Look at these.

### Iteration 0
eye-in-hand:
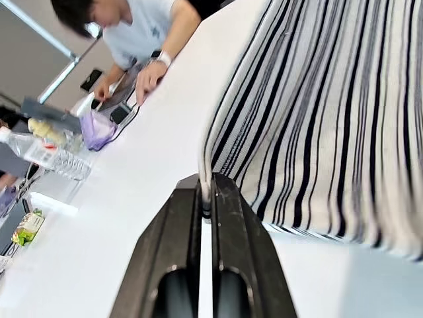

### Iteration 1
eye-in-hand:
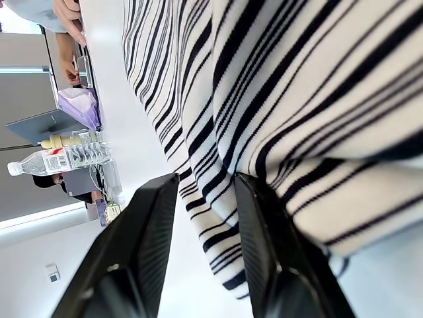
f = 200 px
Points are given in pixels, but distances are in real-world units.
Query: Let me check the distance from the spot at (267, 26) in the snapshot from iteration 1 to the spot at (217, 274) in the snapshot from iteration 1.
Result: Around 4.5 inches.
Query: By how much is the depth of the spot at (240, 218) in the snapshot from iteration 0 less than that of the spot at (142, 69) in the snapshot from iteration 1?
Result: 4.6 inches.
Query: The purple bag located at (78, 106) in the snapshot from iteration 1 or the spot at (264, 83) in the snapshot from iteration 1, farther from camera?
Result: The purple bag located at (78, 106) in the snapshot from iteration 1.
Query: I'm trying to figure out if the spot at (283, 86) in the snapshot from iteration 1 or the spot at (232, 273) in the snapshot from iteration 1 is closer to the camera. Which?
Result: The spot at (283, 86) in the snapshot from iteration 1.
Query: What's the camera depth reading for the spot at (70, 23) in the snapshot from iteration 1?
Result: Around 20.9 inches.
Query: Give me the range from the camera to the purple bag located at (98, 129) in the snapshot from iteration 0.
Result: Around 24.9 inches.
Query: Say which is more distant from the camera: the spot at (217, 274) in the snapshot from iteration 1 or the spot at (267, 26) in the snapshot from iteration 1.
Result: The spot at (217, 274) in the snapshot from iteration 1.
